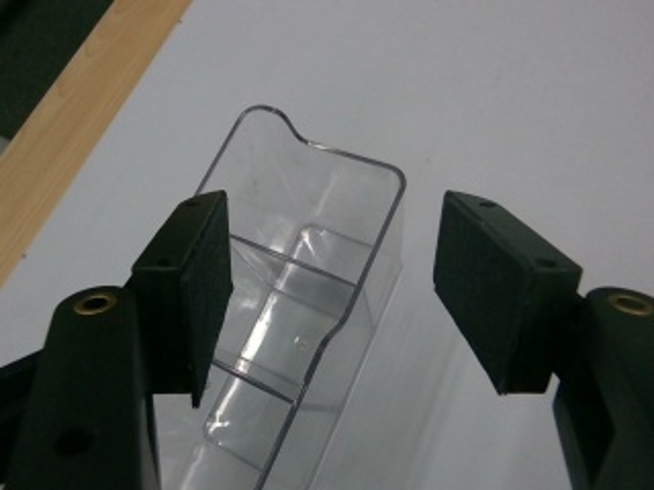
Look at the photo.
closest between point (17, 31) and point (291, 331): Point (291, 331)
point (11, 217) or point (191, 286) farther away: Point (11, 217)
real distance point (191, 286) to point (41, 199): 310 millimetres
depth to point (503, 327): 85 millimetres
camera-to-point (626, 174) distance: 236 millimetres
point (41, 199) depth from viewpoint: 320 millimetres
